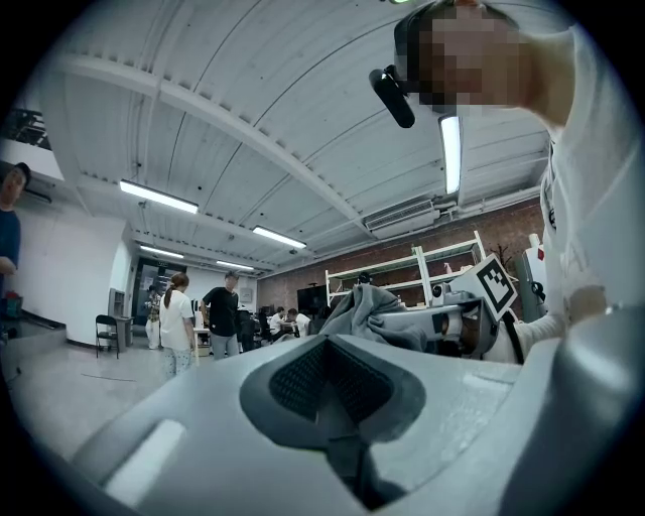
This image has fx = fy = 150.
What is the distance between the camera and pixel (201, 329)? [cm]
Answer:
approximately 223.5 cm
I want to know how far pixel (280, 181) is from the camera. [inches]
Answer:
approximately 81.4 in
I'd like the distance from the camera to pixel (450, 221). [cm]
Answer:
approximately 252.9 cm
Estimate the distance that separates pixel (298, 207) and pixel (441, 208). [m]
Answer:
approximately 2.704 m
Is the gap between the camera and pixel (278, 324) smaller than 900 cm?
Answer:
yes
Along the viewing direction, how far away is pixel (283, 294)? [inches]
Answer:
approximately 207.8 in
